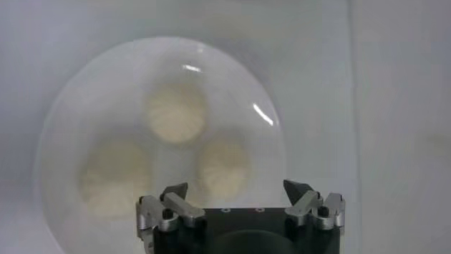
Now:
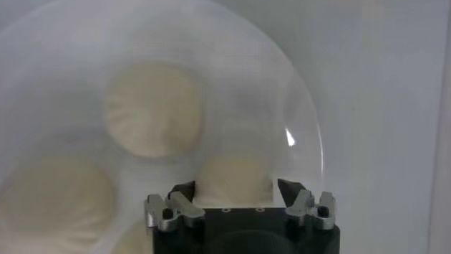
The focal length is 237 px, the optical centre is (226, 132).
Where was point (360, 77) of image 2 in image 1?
[302, 90]
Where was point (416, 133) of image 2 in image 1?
[341, 127]
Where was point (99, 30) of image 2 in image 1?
[144, 61]
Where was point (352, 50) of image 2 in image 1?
[295, 73]
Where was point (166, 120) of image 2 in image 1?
[183, 117]
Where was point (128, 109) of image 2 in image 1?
[160, 110]
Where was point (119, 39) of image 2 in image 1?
[155, 66]
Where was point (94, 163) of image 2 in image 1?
[138, 146]
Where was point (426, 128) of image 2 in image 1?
[347, 123]
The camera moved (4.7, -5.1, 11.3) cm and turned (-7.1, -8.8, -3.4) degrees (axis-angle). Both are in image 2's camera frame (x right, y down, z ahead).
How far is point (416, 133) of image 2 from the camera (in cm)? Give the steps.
Same point in image 1: (341, 127)
Lens distortion: small
With the camera's turn undone = (341, 127) rotated by (7.1, 8.8, 3.4) degrees = (392, 104)
Disparity in y = 104 − 133 = -29 px
Pixels from centre = 104 − 132 = -28 px
Depth = (focal length × move down − pixels from centre × move ahead) / disparity = (237 × (-5.1) − (-28) × 11.3) / (-29) = (-1208.7 − (-316.4)) / (-29) = -892.3 / (-29) = 30.8 cm
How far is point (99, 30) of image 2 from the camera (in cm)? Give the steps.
Same point in image 1: (144, 61)
Lens distortion: small
With the camera's turn undone = (144, 61) rotated by (7.1, 8.8, 3.4) degrees = (185, 27)
Disparity in x = 185 − 99 = 86 px
Pixels from centre = 185 − 226 = -41 px
Depth = (focal length × move right − pixels from centre × move ahead) / disparity = (237 × 4.7 − (-41) × 11.3) / 86 = (1113.9 − (-463.3)) / 86 = 1577.2 / 86 = 18.3 cm
